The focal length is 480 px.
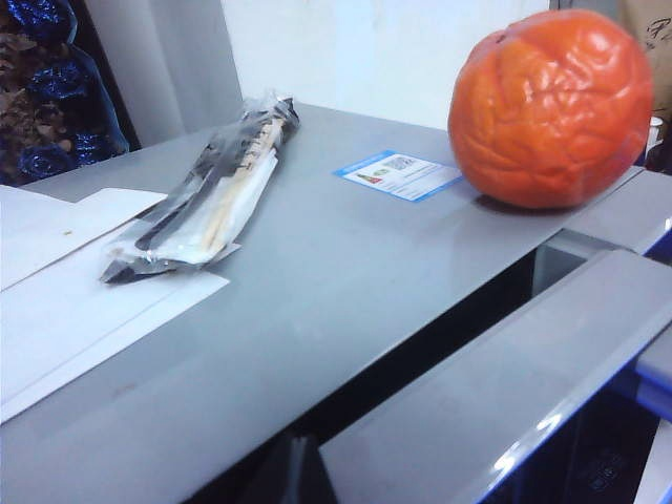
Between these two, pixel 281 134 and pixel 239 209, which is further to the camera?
pixel 281 134

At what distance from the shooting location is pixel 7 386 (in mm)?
141

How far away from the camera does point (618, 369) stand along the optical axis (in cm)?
12.9

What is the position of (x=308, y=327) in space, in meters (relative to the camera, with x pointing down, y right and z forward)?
(0.024, -0.012, 0.154)

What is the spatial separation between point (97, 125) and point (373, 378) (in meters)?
0.444

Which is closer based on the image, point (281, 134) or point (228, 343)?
point (228, 343)

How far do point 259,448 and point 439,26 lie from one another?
0.665m

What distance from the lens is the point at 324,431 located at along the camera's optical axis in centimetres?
13.2

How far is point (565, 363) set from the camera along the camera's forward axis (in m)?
0.131

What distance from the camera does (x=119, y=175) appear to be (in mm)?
302

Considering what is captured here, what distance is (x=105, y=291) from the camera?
0.181 metres

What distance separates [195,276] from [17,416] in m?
0.071

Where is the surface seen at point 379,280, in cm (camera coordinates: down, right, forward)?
(1.0, 1.3, 17.2)

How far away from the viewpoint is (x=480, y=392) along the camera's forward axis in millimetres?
125

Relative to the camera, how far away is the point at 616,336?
138 mm

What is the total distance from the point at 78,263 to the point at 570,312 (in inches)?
7.50

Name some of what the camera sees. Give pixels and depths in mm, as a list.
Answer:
- plastic-wrapped packet [214, 194]: 233 mm
- blue-and-white sticker [398, 175]: 253 mm
- orange [550, 105]: 161 mm

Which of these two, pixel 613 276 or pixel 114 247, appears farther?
pixel 114 247
